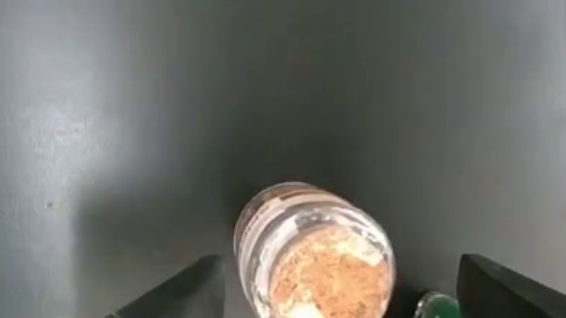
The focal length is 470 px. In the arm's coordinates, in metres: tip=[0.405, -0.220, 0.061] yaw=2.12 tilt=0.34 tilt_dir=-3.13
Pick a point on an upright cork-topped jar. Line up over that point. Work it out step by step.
Upright cork-topped jar: pixel (314, 266)
Where the gripper would land: (342, 272)
Error right in the picture ≈ -0.007 m
Error up in the picture ≈ 0.002 m
Picture right, in the arm's axes = (cos(yaw), sin(yaw)) = (cos(2.12), sin(2.12)) = (-0.522, 0.853)
Picture up, in the arm's axes = (-sin(yaw), cos(yaw)) = (-0.853, -0.522)
Move = error right × picture right + error up × picture up = -0.007 × (-0.522, 0.853) + 0.002 × (-0.853, -0.522) = (0.002, -0.007) m
Goal = tip + move = (0.405, -0.220) + (0.002, -0.007) = (0.407, -0.227) m
Length of the move = √(0.002² + (-0.007)²) = 0.007 m
Already lined up (within 0.02 m)? 0.007 < 0.02, so yes
